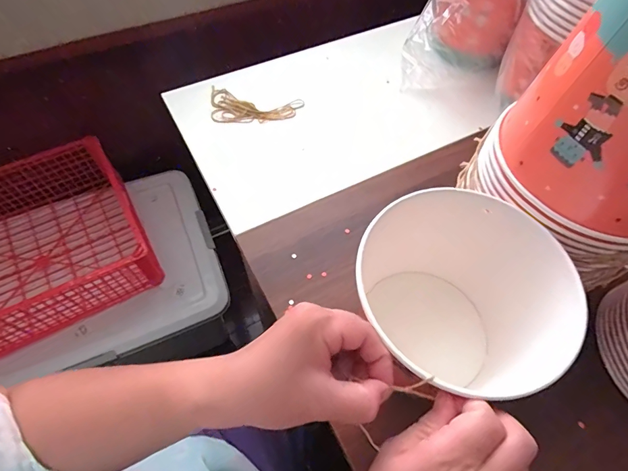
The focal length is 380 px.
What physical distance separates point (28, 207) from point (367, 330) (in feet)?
3.307

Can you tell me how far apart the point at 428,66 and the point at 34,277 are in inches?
36.51

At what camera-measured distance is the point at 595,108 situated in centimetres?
24.2

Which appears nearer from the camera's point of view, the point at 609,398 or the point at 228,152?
the point at 609,398

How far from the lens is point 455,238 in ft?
1.209

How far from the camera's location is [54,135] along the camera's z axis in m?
0.804

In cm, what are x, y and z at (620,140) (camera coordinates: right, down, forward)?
(19.4, -6.0, 23.8)

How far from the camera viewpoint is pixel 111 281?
2.587 ft

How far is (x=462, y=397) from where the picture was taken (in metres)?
0.240

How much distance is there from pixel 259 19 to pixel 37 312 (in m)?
0.785

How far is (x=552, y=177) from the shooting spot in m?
0.282

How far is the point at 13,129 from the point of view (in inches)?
30.82

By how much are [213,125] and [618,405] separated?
0.580 metres

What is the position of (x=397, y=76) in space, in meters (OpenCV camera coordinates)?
(0.138, -0.263, 0.623)

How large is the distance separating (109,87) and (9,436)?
0.717 m

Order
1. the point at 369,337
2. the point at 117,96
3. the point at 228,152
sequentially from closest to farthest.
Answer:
the point at 369,337 → the point at 228,152 → the point at 117,96

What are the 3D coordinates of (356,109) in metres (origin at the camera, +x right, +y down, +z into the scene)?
(0.067, -0.198, 0.591)

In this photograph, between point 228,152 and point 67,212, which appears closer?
point 228,152

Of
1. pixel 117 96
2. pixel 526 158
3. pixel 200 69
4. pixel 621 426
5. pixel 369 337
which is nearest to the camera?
pixel 369 337

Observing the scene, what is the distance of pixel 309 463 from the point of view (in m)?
0.606

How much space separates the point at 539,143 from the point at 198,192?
2.810ft

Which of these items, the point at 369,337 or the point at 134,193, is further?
the point at 134,193

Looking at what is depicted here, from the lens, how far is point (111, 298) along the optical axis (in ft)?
2.707
